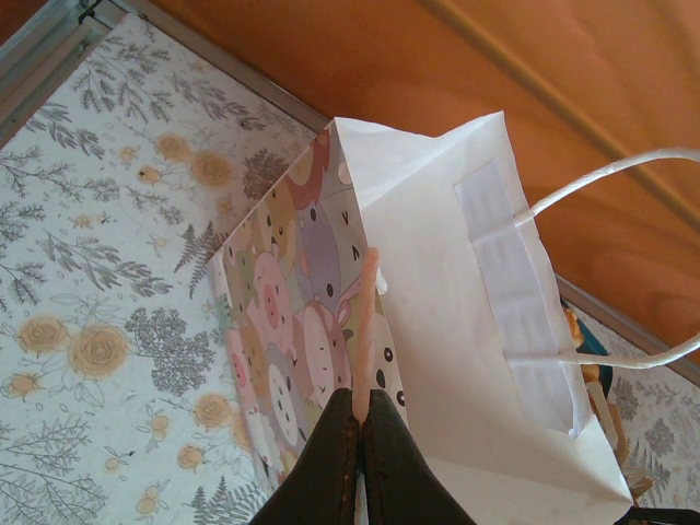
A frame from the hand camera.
Do you know how far the fingertips are from the paper bag near (x=459, y=361)? Give it in centimeters.
approx. 19.5 cm
